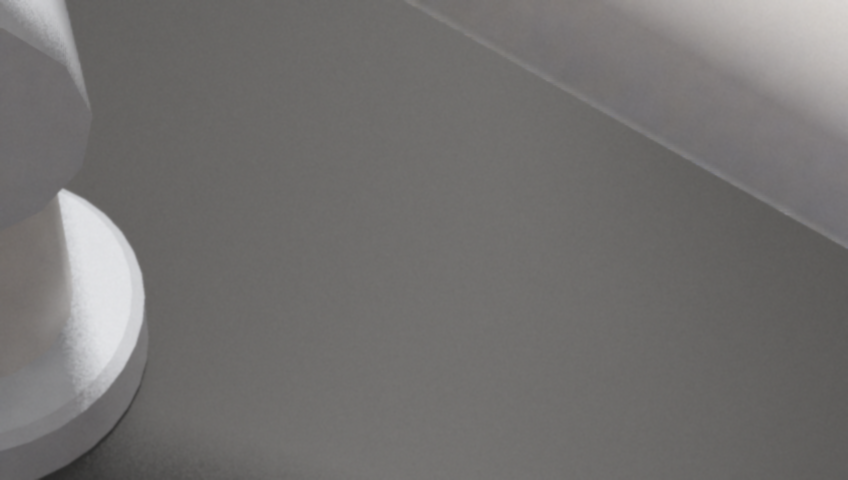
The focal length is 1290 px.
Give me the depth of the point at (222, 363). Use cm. roughly 47.5 centimeters
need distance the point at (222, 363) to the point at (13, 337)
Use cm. roughly 8.7 centimeters
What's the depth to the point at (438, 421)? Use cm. roughly 47.2 centimeters
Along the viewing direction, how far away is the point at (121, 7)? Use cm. roughly 57.2 centimeters
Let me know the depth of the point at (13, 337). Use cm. roughly 40.9 centimeters
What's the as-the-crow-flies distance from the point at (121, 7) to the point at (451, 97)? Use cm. roughly 15.1 centimeters
